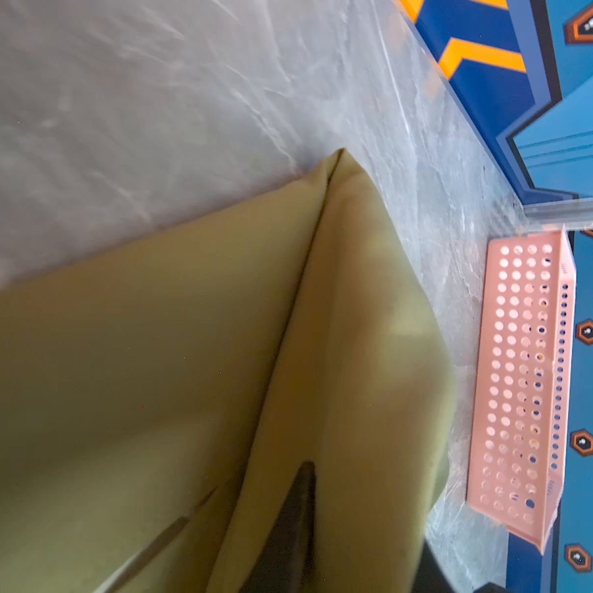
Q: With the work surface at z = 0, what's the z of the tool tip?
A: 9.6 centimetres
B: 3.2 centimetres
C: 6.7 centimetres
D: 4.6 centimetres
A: C: 6.7 centimetres
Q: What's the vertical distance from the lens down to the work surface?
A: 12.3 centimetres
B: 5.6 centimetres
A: A: 12.3 centimetres
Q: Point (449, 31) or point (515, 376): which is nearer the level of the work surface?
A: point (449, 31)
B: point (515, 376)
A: A: point (449, 31)
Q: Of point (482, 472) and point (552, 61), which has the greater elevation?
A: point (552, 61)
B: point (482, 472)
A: A: point (552, 61)
